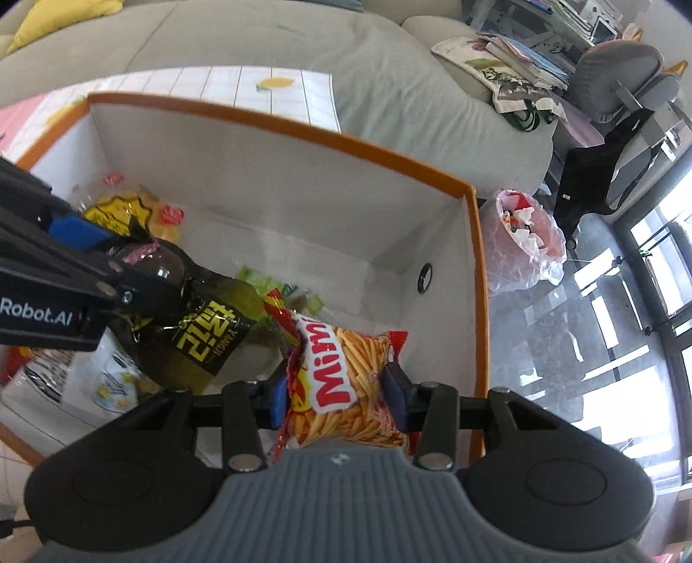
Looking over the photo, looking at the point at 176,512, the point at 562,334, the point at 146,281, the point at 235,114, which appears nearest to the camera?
the point at 176,512

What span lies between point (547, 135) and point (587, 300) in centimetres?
88.9

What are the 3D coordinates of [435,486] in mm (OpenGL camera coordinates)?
(17, -34, -48)

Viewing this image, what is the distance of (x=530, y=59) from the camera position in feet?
1.797

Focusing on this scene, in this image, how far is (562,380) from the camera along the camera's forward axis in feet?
3.009

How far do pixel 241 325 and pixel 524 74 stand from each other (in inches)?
34.60

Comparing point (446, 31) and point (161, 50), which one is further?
point (446, 31)

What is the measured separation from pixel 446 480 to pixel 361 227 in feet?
0.682

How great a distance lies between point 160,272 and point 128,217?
12.0 cm

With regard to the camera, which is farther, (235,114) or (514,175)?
(514,175)

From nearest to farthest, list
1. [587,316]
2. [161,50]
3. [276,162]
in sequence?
[276,162], [161,50], [587,316]

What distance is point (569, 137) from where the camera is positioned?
0.720 meters

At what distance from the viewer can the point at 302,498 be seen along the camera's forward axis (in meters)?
0.046

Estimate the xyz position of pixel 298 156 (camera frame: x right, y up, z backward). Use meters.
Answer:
(-0.027, 0.086, -0.192)

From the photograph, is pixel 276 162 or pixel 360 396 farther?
pixel 276 162

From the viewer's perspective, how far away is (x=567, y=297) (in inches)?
42.74

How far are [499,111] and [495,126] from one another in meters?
0.042

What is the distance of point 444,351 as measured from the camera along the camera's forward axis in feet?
0.574

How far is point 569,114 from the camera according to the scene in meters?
0.714

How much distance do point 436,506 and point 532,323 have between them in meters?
1.054

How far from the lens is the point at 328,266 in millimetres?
269

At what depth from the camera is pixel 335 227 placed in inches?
9.66

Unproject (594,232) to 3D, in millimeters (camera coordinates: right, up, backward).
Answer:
(1422, 342, -1394)
